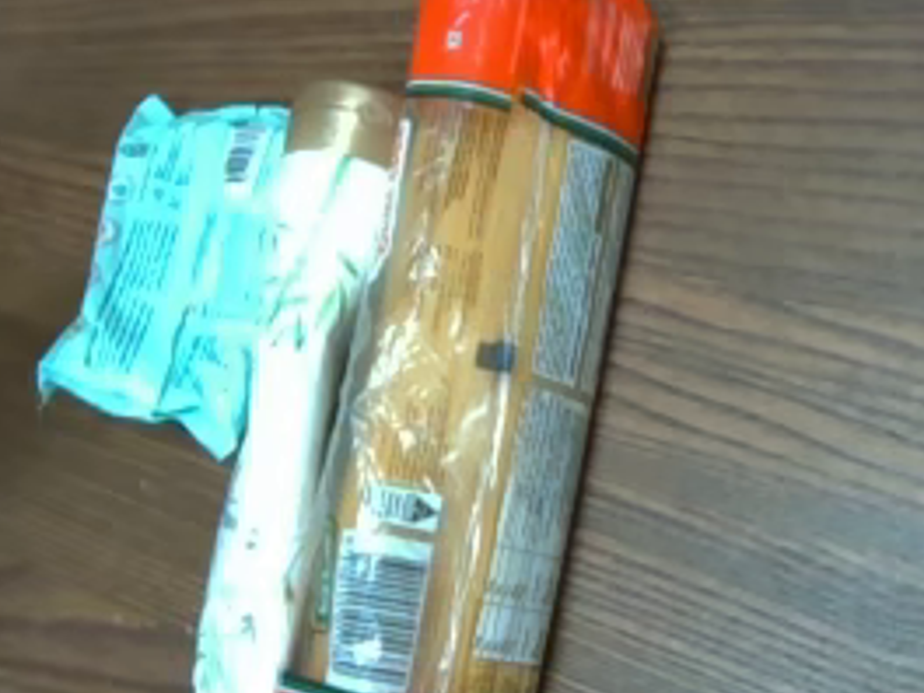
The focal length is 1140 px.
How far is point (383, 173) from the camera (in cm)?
36.7
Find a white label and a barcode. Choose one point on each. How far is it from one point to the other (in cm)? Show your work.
White label: pixel (547, 463), depth ≈ 34.4 cm
Barcode: pixel (386, 561), depth ≈ 32.1 cm
Difference across the image ≈ 5.3 cm
Depth difference = 34.4 - 32.1 = 2.3 cm
Distance = √(difference across the image² + depth difference²) = √(5.3² + 2.3²) = 5.8 cm
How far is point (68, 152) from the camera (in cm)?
47.1
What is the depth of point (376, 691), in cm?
31.5
